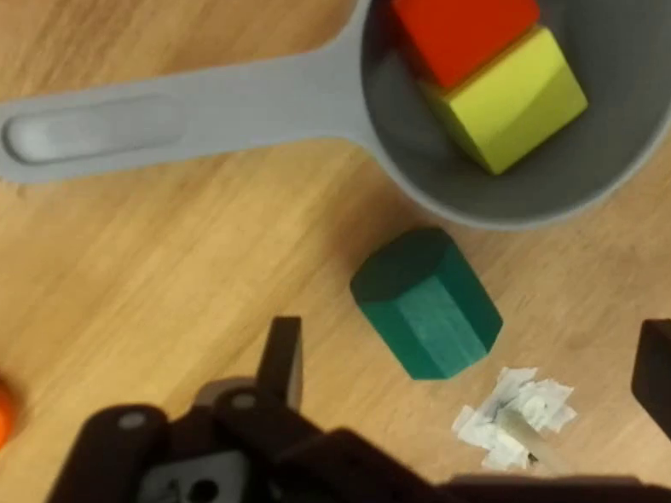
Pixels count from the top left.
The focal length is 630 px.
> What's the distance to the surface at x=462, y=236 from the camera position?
0.225 m
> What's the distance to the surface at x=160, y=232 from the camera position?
0.209 m
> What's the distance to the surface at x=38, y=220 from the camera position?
0.202 m
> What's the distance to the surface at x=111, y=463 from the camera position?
0.097 m
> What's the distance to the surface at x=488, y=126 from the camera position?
0.180 m
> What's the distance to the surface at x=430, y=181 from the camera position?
0.176 m
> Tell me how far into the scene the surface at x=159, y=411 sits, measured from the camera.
0.111 m
